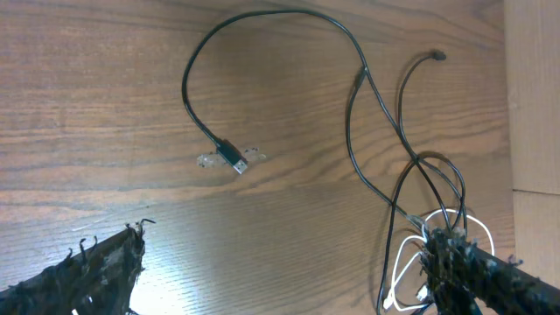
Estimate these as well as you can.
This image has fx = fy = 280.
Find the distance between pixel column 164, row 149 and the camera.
31.4 cm

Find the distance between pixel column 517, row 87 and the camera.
49.7 cm

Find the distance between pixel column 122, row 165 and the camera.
30.0 cm

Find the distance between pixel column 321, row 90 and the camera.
38.0 cm

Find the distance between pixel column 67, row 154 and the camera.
28.3 cm

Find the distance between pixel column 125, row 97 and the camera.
30.1 cm

